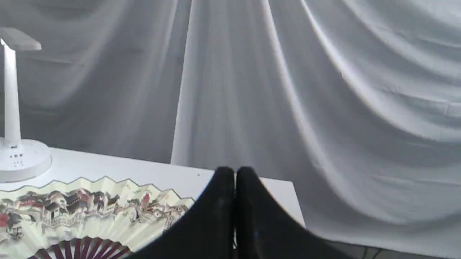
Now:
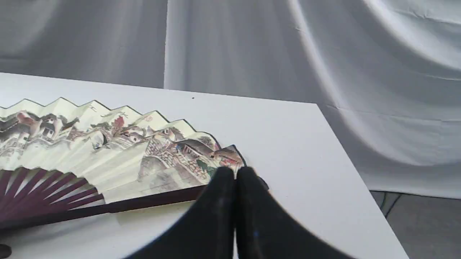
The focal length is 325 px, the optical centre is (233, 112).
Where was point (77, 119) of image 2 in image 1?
[118, 196]
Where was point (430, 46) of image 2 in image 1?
[402, 118]
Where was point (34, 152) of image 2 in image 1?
[93, 224]
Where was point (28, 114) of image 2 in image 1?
[84, 191]
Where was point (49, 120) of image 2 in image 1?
[99, 197]
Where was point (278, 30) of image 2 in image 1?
[271, 100]
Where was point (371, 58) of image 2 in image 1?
[351, 126]
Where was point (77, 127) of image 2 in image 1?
[118, 203]
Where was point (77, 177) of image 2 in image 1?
[123, 245]
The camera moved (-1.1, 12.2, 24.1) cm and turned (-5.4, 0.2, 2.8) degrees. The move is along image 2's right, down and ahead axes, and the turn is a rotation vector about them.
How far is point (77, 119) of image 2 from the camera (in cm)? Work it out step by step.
Same point in image 1: (118, 196)
Lens distortion: small
Without the rotation = (118, 196) rotated by (5.4, -0.2, -2.8) degrees = (122, 169)
Shift in y = 169 - 119 = 50 px
Pixels from centre = 169 - 112 = 57 px
Depth = (focal length * move down - pixels from centre * move ahead) / shift = (325 * 12.2 - 57 * 24.1) / 50 = (3965 - 1373.7) / 50 = 2591.3 / 50 = 51.8 cm
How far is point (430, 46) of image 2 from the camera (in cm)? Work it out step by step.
Same point in image 1: (402, 118)
Lens distortion: small
Without the rotation = (402, 118) rotated by (5.4, -0.2, -2.8) degrees = (401, 79)
Shift in y = 79 - 46 = 33 px
Pixels from centre = 79 - 112 = -33 px
Depth = (focal length * move down - pixels from centre * move ahead) / shift = (325 * 12.2 - (-33) * 24.1) / 33 = (3965 - (-795.3)) / 33 = 4760.3 / 33 = 144.3 cm
